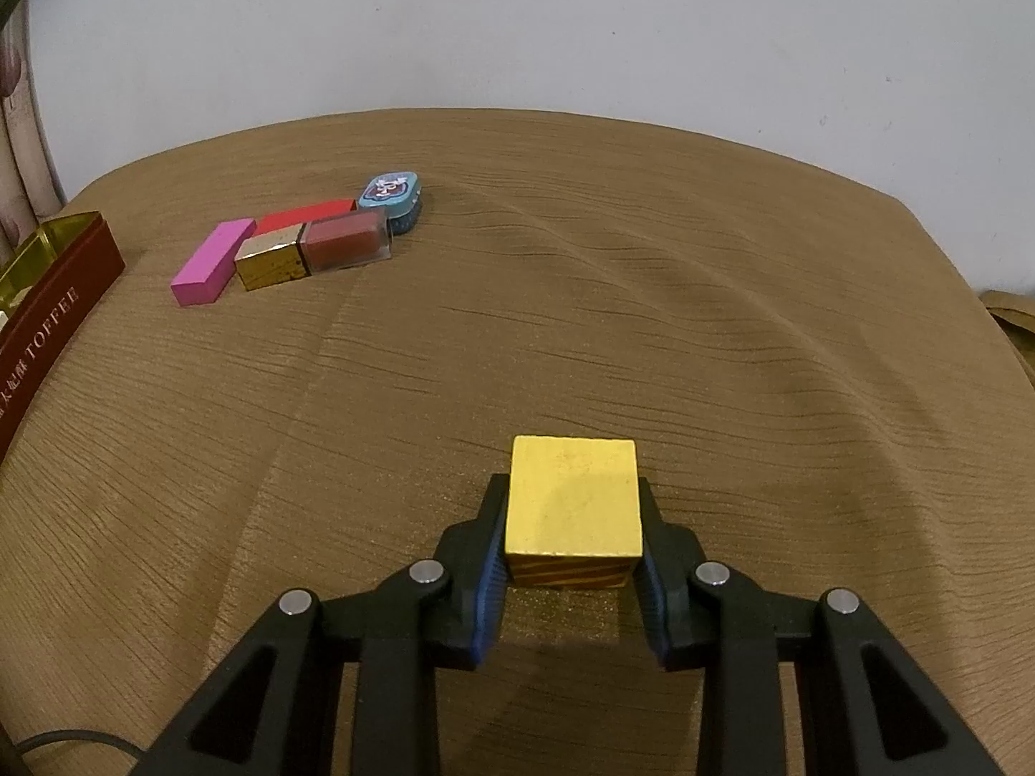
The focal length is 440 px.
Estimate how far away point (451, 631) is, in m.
0.065
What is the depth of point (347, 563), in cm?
10.6
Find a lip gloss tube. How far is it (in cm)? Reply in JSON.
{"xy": [348, 240], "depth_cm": 17.9}
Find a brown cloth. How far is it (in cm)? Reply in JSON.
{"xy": [821, 401], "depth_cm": 15.8}
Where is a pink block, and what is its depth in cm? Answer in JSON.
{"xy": [208, 269], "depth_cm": 17.0}
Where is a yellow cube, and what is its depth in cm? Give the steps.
Position in the image: (574, 508)
Edge pixels: (508, 510), (639, 514)
Span in the image = √((639 - 508)² + (514 - 510)²) = 131 px
Physical span ≈ 2.8 cm
Distance from the camera = focal length · physical span / span in the image = 440 · 2.8 / 131 = 9.4 cm
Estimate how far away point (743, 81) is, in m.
0.301
